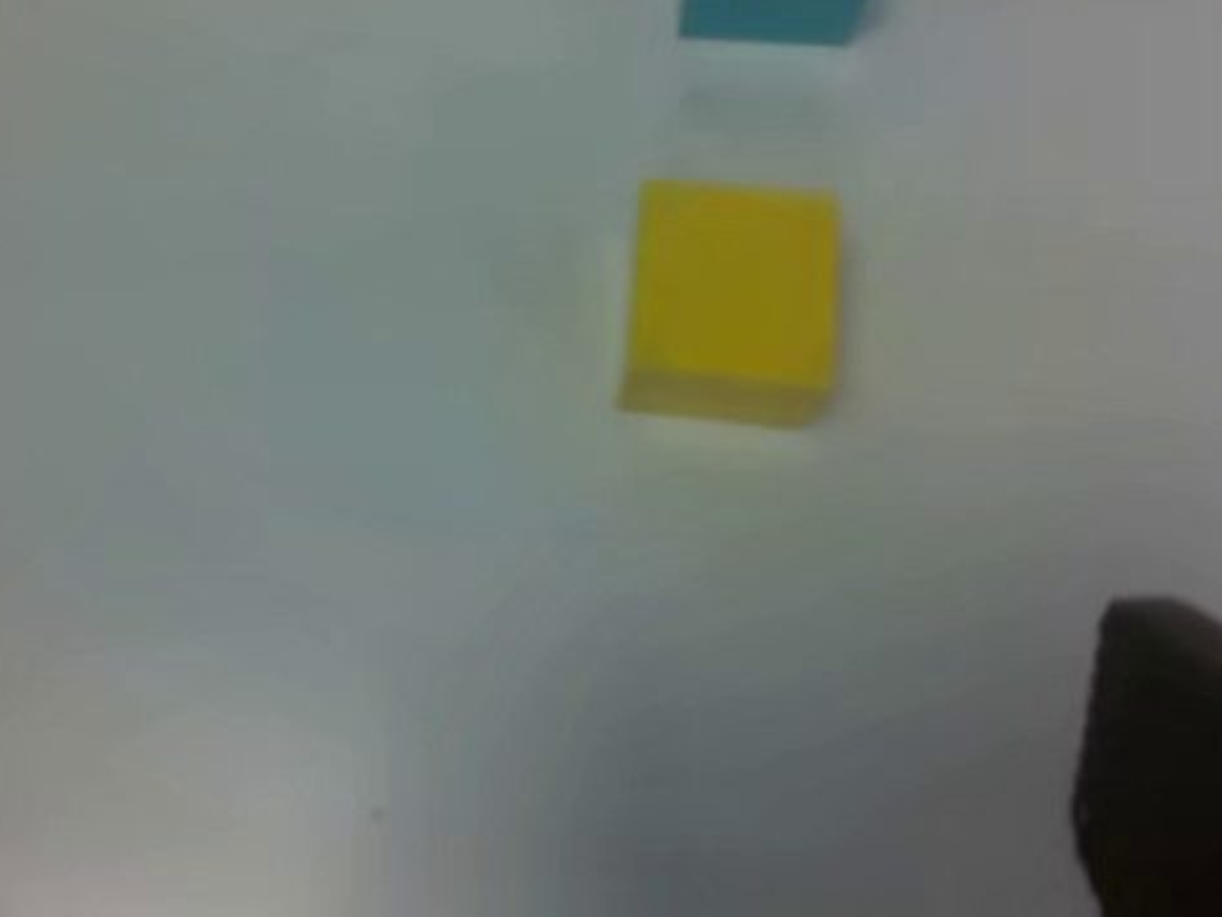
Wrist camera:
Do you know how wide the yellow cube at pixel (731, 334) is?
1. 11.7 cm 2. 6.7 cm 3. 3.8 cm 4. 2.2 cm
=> 3
